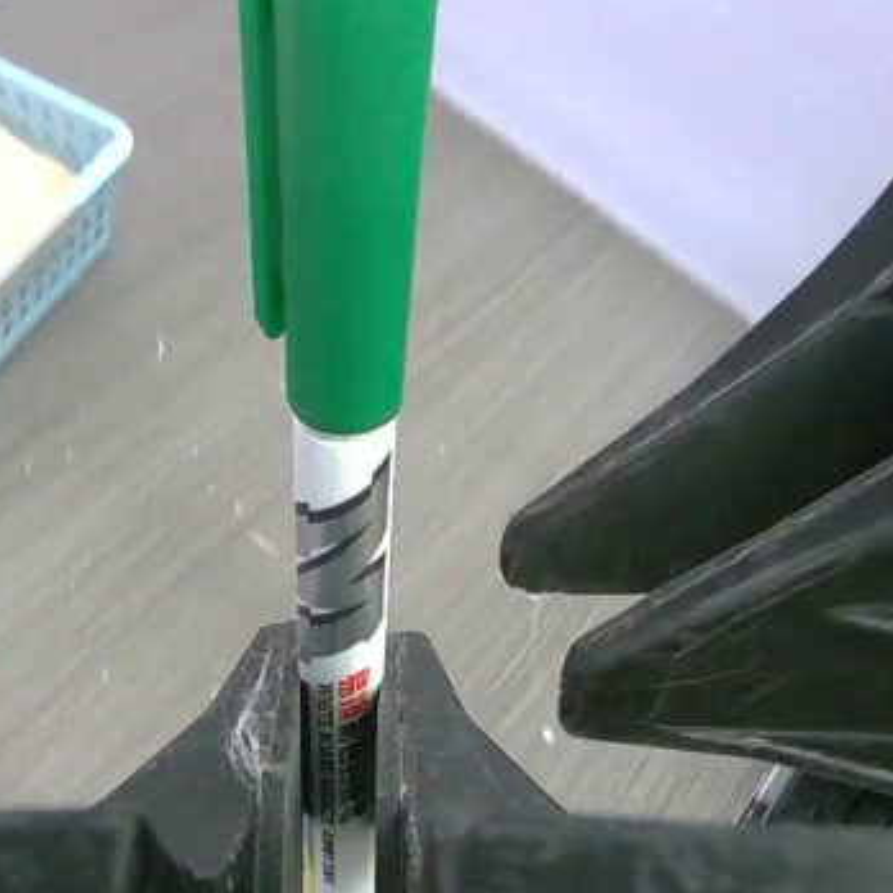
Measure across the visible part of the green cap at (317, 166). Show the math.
Physical size ≈ 1.4 cm
Opposite edges: (247, 161), (419, 175)
Size in the image = sqrt((419 - 247)^2 + (175 - 161)^2) = 173 px
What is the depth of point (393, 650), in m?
0.13
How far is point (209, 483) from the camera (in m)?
0.53
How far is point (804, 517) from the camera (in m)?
0.13
